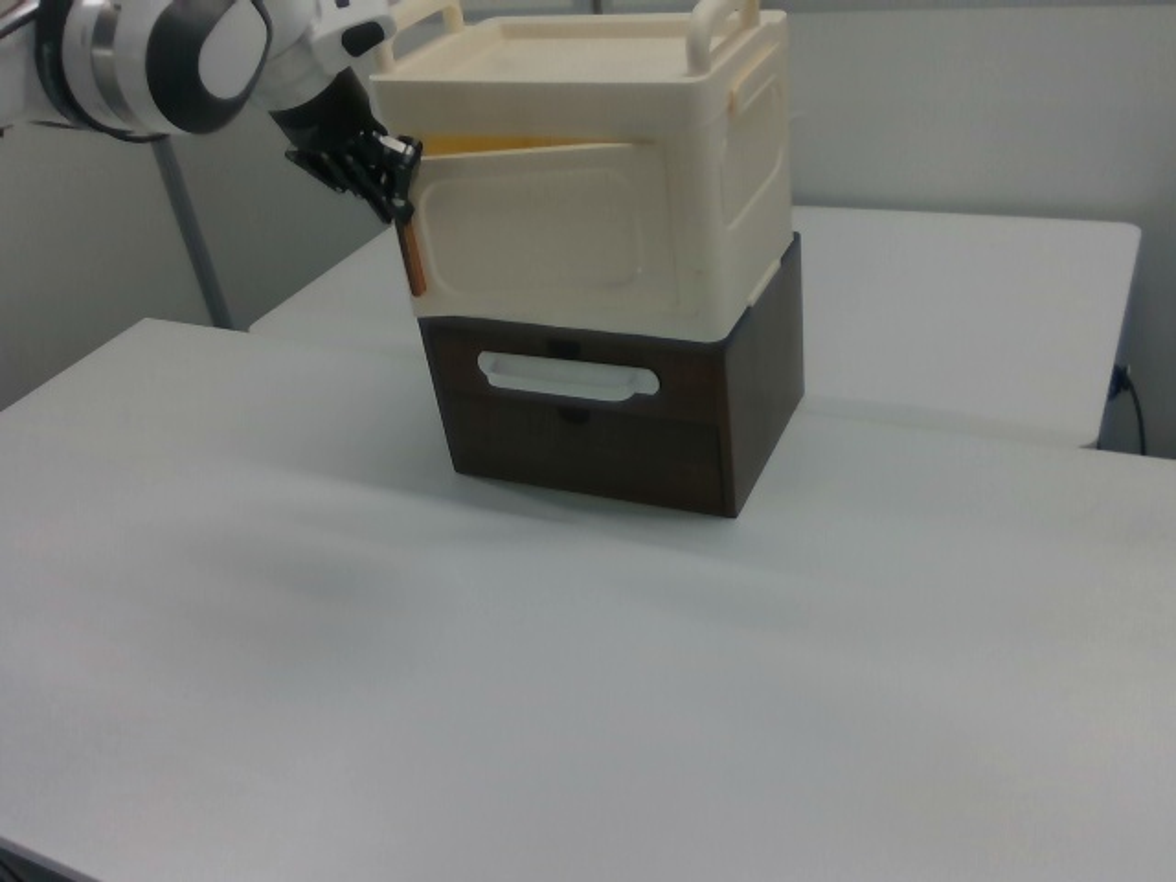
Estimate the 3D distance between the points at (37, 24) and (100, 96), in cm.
6.5
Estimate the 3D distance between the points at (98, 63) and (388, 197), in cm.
29.6
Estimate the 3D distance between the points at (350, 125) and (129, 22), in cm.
20.9
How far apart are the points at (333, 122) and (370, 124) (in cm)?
3.8
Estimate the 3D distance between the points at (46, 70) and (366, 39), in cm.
22.6
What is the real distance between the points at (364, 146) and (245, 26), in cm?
18.5
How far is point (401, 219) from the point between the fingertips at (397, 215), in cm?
1.9
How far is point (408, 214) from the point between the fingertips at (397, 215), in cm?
2.4
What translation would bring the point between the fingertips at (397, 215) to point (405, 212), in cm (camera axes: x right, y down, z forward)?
1.1, 0.1, -2.3
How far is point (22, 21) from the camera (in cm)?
74.5
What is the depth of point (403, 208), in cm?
100.3
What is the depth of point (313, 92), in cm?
84.9
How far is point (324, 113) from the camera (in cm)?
87.3
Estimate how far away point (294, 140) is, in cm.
90.1
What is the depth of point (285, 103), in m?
0.849
